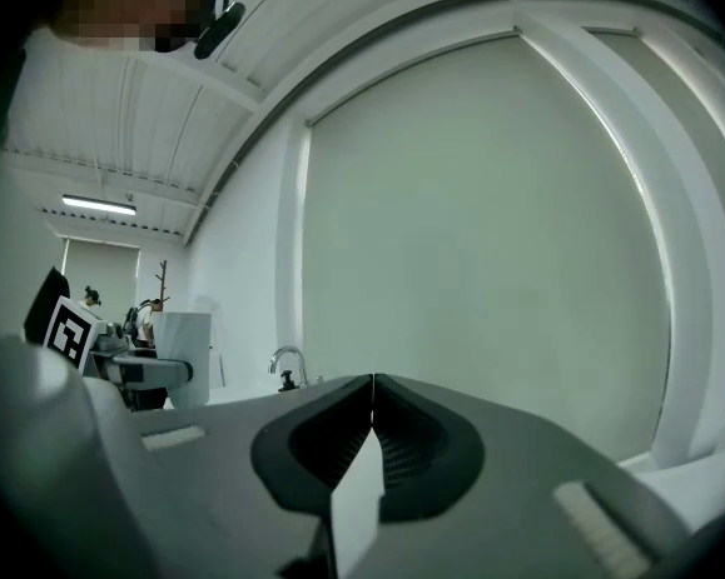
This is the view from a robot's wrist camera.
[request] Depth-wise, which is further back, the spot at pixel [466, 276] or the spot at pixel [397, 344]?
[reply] the spot at pixel [397, 344]
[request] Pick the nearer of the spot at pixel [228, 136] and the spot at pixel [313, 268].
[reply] the spot at pixel [313, 268]
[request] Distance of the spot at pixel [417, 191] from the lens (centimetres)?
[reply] roughly 69 centimeters
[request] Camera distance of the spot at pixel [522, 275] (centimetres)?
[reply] roughly 46 centimeters
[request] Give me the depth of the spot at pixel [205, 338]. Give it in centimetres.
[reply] roughly 147 centimeters
